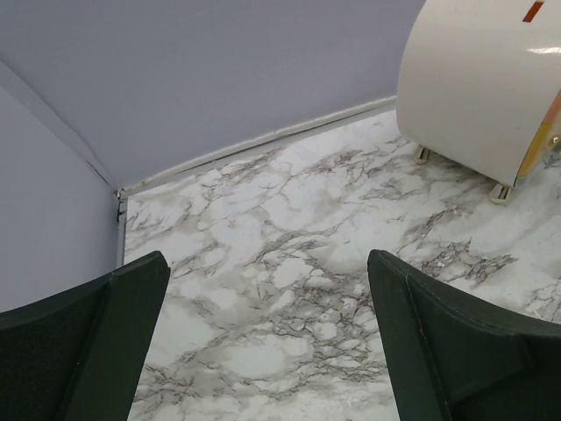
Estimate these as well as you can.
Input: What's the z-distance of the point at (223, 209) from the camera, in cm? Answer in JSON.
Output: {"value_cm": 58.3}
Input: What's the additional depth of the point at (190, 256) compared with the point at (544, 102), in cm? Answer in JSON.
Output: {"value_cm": 22.8}
Input: Where along the depth axis is the point at (418, 58), counting from the camera, in cm? Answer in JSON.
Output: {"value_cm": 38.9}
Input: The point at (136, 152) — depth, in cm? Answer in JSON.
Output: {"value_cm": 63.5}
Input: How far is the point at (217, 353) from where the picture was taken, in cm? Answer in JSON.
Output: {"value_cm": 45.1}
Input: what is distance between the point at (206, 79) and the point at (223, 209)
I need it in cm. Answer in JSON.
Output: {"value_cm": 21.4}
